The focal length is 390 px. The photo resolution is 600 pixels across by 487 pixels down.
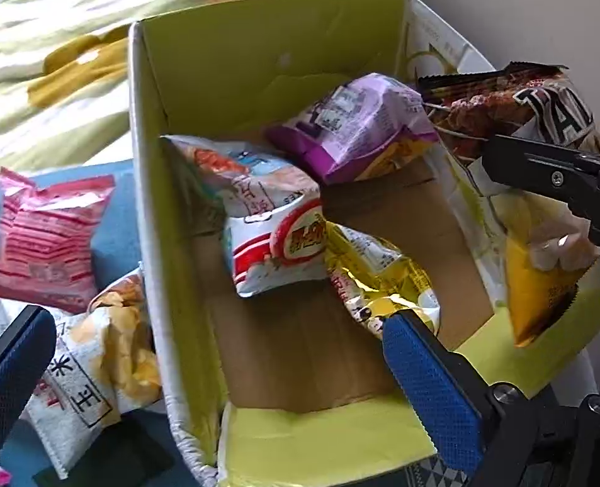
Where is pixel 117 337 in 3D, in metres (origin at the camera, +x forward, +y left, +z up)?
(0.193, 0.098, -0.054)

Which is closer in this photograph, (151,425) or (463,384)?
(463,384)

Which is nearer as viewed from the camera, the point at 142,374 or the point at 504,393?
the point at 504,393

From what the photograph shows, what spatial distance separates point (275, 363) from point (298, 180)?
0.12m

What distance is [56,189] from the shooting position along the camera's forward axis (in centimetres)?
24.0

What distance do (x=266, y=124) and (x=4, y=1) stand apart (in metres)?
1.07

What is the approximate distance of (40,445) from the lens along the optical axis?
20.5 cm

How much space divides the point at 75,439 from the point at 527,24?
95.4 cm

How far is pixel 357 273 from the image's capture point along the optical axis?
0.25m

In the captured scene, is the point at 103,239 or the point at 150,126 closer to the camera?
the point at 150,126

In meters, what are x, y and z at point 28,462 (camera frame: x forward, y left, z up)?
(0.196, 0.182, -0.168)

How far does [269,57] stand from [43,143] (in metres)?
0.46

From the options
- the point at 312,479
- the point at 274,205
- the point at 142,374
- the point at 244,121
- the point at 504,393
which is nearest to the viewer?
the point at 504,393

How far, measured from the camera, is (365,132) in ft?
0.84

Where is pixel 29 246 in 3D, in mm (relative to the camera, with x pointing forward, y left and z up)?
(215, 179, -6)

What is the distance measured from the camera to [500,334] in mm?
252

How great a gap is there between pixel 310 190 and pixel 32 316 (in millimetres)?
173

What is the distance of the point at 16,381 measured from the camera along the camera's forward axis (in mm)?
73

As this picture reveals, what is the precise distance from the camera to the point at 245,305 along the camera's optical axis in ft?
0.88

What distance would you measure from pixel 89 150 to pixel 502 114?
575 mm

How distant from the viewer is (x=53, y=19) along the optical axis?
67.5 cm

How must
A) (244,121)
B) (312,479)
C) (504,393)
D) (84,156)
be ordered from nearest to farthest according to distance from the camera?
(504,393) → (312,479) → (244,121) → (84,156)

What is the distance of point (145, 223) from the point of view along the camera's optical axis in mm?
158
